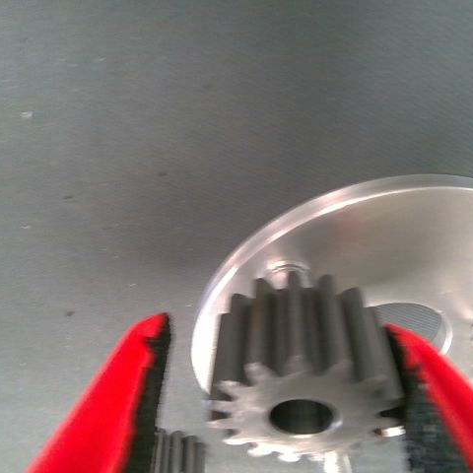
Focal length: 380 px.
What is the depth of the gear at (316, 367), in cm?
7.7
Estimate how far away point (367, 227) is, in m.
0.108
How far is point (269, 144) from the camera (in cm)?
10.2
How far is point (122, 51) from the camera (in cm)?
8.7
